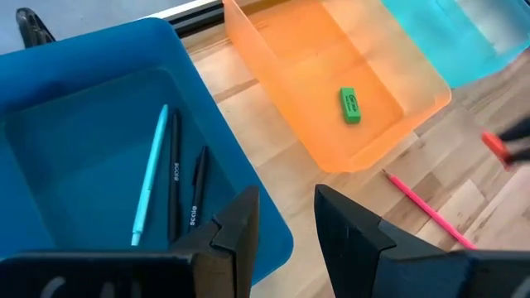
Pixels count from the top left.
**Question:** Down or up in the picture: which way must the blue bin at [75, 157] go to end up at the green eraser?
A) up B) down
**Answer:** A)

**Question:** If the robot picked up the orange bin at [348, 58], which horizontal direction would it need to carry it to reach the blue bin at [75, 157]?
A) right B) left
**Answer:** B)

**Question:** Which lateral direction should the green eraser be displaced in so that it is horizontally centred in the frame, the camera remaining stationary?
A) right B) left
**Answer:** B)

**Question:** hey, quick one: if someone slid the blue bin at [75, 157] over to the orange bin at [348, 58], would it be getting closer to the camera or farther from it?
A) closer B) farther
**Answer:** B)

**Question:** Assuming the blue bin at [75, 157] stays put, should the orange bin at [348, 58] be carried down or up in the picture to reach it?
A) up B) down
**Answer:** B)

